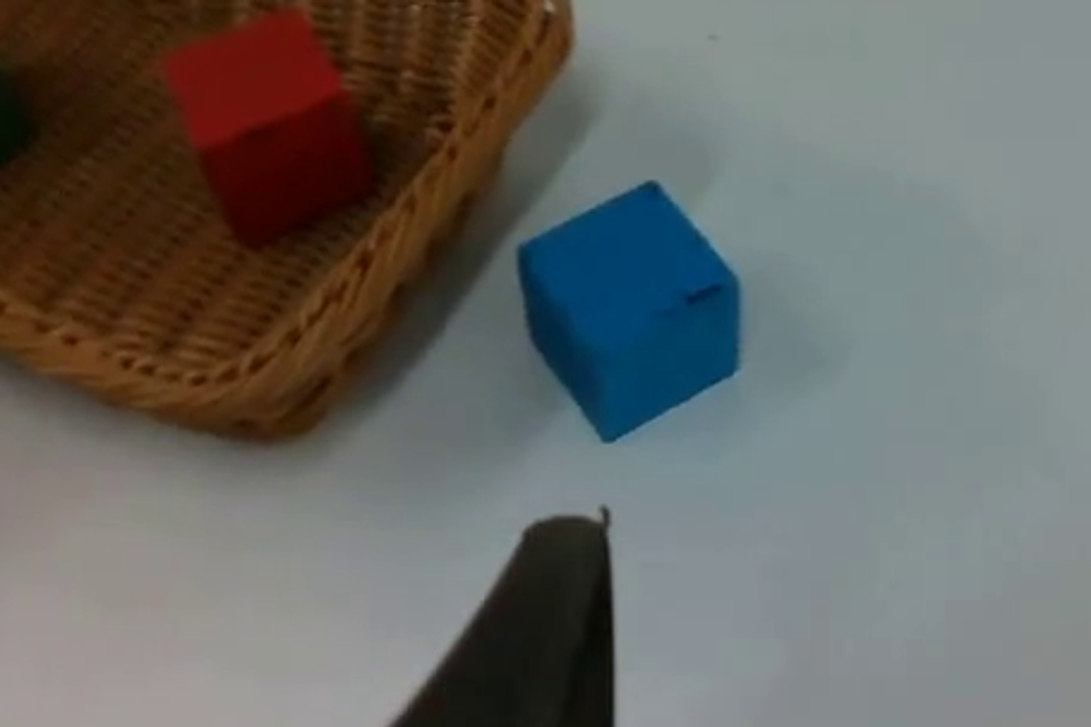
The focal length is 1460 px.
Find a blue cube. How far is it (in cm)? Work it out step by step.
Location: (631, 296)
Opposite edges: (582, 215), (684, 400)
Size in the image = √((684 - 582)² + (400 - 215)²) = 211 px
True size ≈ 6.5 cm
Distance from the camera = focal length × true size / size in the image = 1460 × 6.5 / 211 = 45.0 cm
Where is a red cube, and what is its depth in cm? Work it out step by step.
Location: (269, 111)
Opposite edges: (228, 31), (315, 218)
Size in the image = √((315 - 228)² + (218 - 31)²) = 206 px
True size ≈ 6.7 cm
Distance from the camera = focal length × true size / size in the image = 1460 × 6.7 / 206 = 47.5 cm
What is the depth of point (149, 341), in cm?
46.8
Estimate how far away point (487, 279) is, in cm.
49.0
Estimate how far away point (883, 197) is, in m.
0.510
